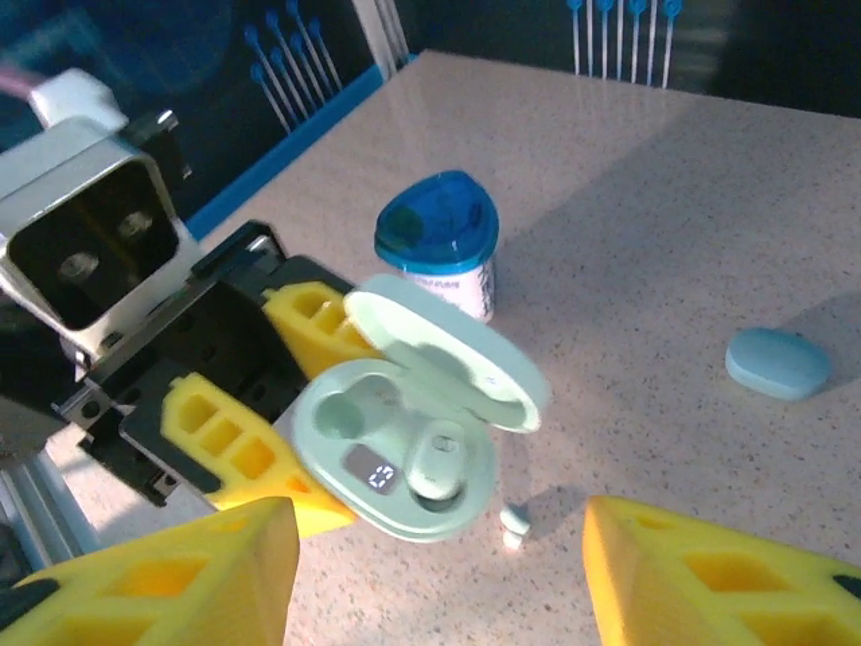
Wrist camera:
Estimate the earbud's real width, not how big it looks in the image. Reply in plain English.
The earbud: about 1.5 cm.
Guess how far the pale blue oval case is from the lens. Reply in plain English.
Its depth is about 34.3 cm.
